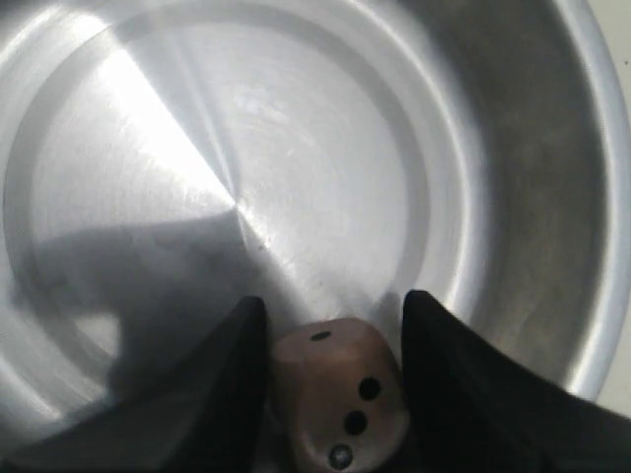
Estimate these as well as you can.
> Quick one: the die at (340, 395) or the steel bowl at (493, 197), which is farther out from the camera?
the steel bowl
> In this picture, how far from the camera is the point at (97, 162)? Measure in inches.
5.1 inches
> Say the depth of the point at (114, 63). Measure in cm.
13.0 centimeters
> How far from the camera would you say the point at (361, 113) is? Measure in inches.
5.7 inches
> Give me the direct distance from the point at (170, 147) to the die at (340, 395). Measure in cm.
7.9 centimeters
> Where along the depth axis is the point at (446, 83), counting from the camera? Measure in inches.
5.7 inches
